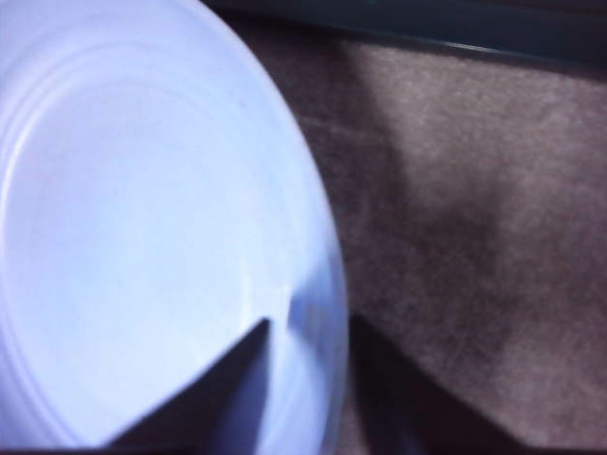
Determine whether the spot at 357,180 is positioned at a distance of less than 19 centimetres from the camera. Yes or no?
yes

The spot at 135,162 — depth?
13.9 centimetres

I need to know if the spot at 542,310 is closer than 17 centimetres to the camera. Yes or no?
yes

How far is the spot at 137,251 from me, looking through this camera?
14.3 centimetres

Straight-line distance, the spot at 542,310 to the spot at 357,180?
5.5 centimetres

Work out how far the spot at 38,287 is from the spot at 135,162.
6.6 centimetres

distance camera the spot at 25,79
15.2 centimetres

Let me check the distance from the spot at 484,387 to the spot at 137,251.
11.0 centimetres

